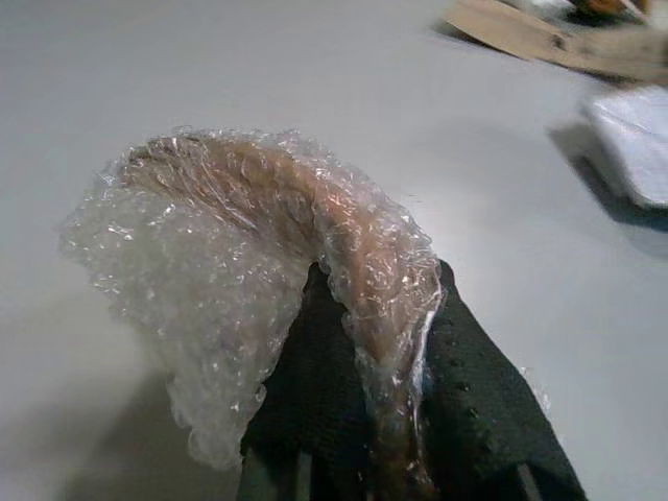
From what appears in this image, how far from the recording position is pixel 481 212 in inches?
7.69

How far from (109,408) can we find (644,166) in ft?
0.808

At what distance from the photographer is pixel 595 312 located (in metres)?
0.157

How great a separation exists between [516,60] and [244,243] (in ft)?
0.938

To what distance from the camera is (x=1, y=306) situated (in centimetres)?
16.0

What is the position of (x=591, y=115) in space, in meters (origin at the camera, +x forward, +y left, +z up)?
(0.228, -0.136, 0.072)

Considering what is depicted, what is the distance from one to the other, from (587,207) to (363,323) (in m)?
0.177

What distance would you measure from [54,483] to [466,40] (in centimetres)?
36.0

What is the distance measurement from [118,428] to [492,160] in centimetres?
20.2

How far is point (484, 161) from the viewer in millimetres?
223

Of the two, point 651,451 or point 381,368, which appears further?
point 651,451

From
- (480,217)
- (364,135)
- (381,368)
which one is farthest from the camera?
(364,135)

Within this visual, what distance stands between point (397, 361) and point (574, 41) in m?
0.353

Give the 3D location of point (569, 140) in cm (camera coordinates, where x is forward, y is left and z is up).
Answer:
(23.5, -12.8, 6.1)

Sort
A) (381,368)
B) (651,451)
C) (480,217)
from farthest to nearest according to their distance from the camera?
1. (480,217)
2. (651,451)
3. (381,368)

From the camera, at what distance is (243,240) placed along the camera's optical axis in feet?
0.352

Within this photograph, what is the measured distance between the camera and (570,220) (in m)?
0.192

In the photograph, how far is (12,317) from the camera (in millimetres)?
156

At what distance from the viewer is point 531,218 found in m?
0.192

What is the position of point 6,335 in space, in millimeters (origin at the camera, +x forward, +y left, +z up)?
(151, 118, -31)

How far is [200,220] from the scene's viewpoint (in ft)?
0.361

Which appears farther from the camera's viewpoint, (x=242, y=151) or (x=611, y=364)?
(x=611, y=364)

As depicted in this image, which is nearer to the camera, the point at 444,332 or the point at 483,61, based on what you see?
the point at 444,332
